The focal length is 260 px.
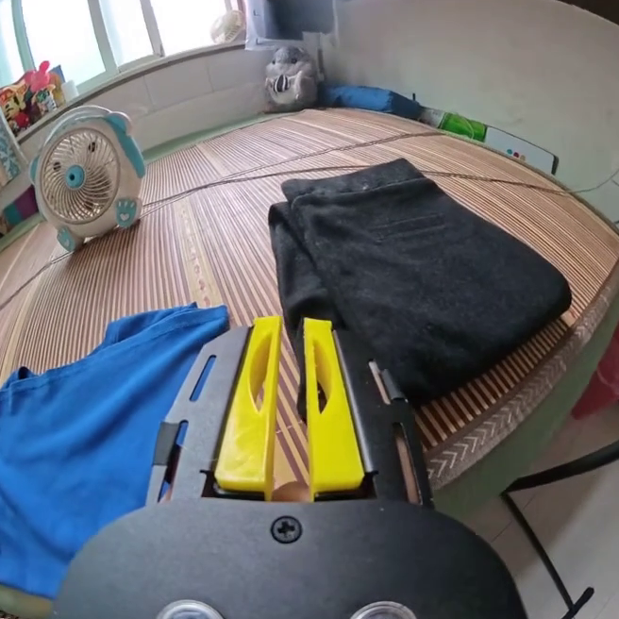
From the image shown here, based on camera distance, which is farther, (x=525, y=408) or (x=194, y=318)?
(x=194, y=318)

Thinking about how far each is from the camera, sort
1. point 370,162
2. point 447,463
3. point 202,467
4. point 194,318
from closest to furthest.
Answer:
1. point 202,467
2. point 447,463
3. point 194,318
4. point 370,162

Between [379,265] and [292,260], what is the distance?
4.05 inches

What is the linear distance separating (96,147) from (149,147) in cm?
98.6

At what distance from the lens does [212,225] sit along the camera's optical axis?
1.402 ft

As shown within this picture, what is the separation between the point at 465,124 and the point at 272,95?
93.4 centimetres

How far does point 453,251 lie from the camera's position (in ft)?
0.92

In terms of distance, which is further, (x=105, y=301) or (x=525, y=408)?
(x=105, y=301)

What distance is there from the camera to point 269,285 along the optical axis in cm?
31.4

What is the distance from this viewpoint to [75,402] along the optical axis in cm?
23.0

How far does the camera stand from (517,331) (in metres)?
0.20

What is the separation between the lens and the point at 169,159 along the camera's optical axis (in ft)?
2.88

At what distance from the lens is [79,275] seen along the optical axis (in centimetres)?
40.3

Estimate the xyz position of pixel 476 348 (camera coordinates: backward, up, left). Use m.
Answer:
(-0.195, -0.030, -0.141)

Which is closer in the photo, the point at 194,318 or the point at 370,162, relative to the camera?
the point at 194,318

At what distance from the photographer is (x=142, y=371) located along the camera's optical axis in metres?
0.25

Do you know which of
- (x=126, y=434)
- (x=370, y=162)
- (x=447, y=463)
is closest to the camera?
(x=447, y=463)

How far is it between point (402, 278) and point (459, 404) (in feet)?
0.42

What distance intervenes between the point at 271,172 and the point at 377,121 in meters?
0.58

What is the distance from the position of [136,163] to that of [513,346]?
689mm

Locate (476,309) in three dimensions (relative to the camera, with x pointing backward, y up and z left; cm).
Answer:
(-22.1, 0.2, -15.7)

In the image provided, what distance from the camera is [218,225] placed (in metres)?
0.42

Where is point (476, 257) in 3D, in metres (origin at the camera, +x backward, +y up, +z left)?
(-0.270, 0.063, -0.194)
